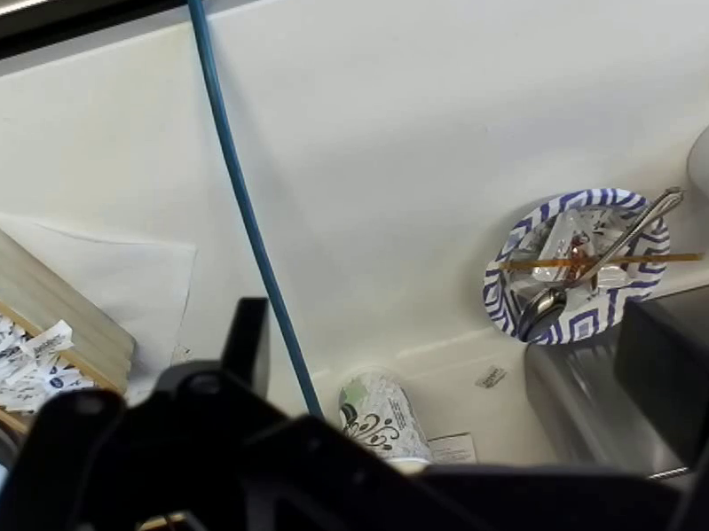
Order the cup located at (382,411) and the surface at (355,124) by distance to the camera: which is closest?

The surface at (355,124)

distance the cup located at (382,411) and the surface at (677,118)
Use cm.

Roughly 32.3 centimeters

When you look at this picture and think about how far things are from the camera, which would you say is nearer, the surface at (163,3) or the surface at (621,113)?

The surface at (163,3)

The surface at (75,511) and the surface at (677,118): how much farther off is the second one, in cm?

Roughly 41.4 centimeters

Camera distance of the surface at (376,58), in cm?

Roughly 42.9 centimeters

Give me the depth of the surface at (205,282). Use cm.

Roughly 51.5 centimeters

